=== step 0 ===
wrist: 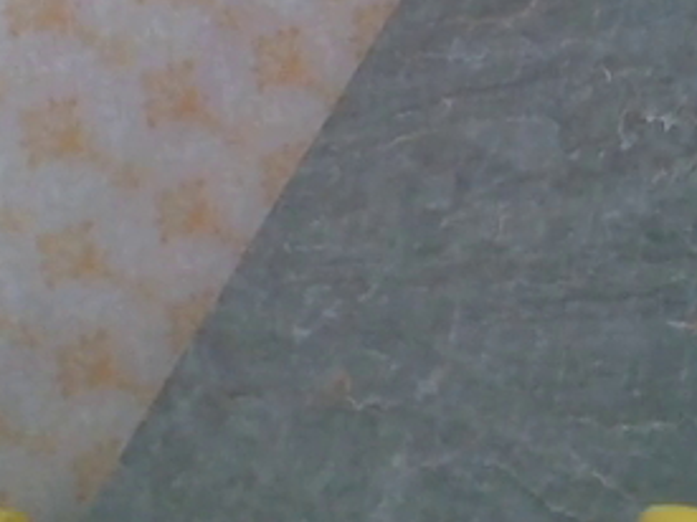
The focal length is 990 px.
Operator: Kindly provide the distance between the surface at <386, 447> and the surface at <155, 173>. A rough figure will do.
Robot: 31 cm
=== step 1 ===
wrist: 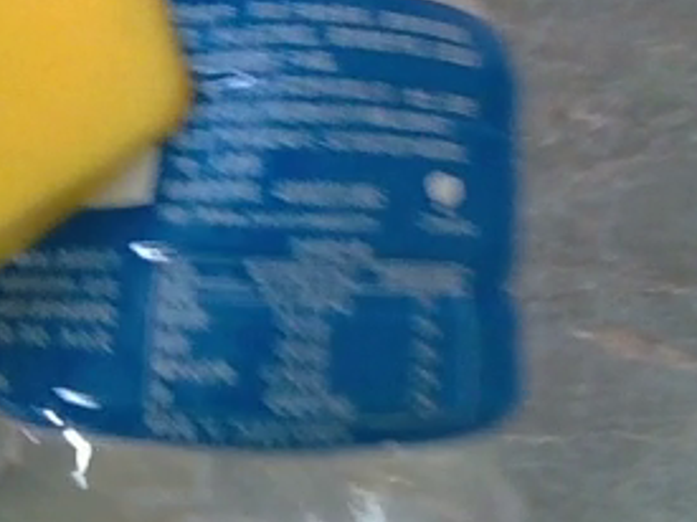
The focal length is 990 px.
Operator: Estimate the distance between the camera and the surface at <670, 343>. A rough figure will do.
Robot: 41 cm
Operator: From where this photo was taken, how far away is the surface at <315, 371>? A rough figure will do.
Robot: 10 cm
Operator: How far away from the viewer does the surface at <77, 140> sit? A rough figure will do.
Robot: 9 cm
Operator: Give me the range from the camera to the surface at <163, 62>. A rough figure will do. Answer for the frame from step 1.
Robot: 9 cm
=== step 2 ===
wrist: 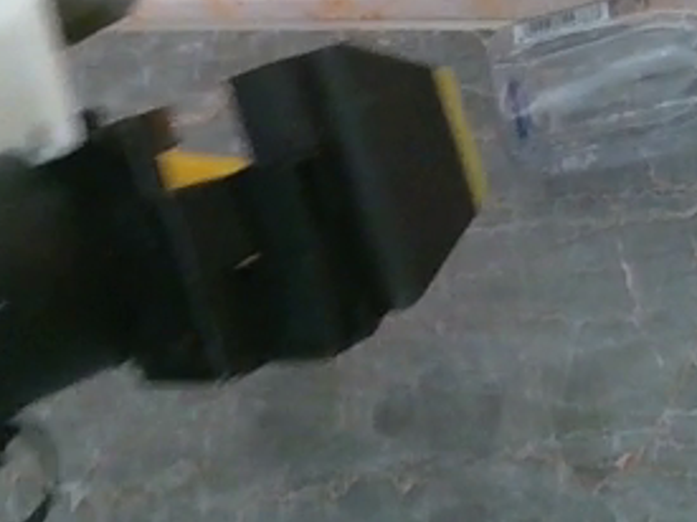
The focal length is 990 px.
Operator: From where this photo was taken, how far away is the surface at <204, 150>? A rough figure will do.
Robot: 43 cm
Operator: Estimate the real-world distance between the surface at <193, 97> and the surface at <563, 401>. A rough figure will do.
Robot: 22 cm
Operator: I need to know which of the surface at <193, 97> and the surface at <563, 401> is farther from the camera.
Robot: the surface at <193, 97>
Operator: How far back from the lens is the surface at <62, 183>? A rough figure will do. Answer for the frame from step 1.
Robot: 9 cm
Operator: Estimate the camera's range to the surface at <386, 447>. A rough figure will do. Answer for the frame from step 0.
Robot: 56 cm
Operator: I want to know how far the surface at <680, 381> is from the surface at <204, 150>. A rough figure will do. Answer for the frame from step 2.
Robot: 22 cm
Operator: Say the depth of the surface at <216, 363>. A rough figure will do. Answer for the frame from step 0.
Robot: 71 cm
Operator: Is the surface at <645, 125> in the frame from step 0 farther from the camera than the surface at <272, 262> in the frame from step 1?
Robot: yes
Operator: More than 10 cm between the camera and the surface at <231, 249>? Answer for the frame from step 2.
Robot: yes
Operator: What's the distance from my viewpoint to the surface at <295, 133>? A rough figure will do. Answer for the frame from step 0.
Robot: 81 cm
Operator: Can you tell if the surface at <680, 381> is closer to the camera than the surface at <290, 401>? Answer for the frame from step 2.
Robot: yes
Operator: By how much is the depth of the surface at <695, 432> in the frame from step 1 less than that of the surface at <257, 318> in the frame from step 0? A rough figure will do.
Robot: 31 cm
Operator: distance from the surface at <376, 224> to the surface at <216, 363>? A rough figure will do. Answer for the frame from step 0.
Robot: 16 cm
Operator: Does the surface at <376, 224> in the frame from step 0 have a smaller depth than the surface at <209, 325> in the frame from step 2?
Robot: no
